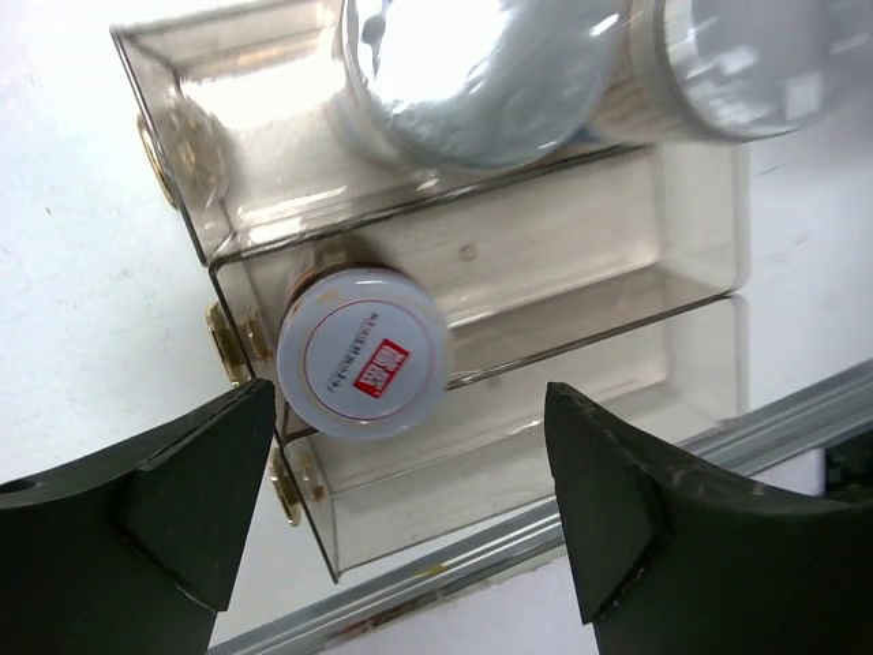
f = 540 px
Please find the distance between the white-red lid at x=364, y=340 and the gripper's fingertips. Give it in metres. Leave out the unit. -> 0.038
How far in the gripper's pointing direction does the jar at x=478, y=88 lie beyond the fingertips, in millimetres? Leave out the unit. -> 29
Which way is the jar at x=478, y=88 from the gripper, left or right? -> right
